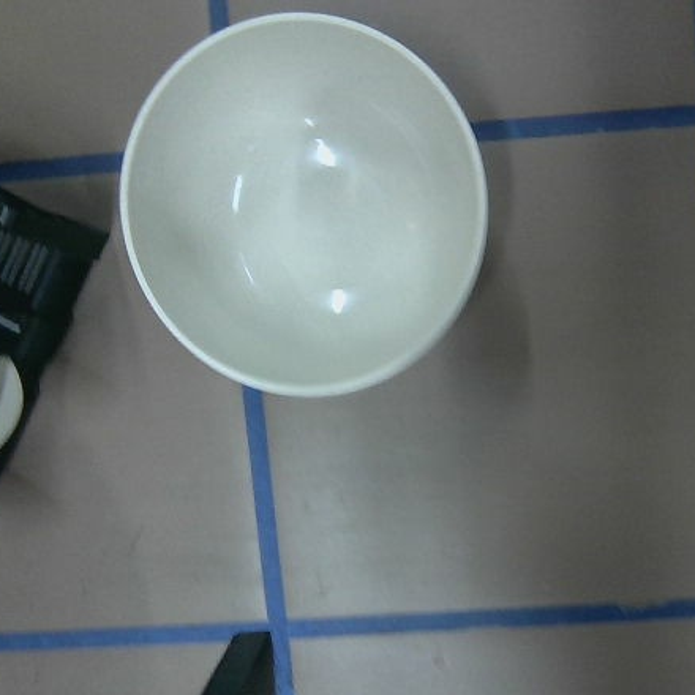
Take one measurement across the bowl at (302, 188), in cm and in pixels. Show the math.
Actual size ~ 15.4 cm
Edges: (120, 204), (485, 204)
Apparent size = 485 - 120 = 365 px
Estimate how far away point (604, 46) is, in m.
0.360
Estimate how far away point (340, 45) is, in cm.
31.1
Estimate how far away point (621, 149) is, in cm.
36.3
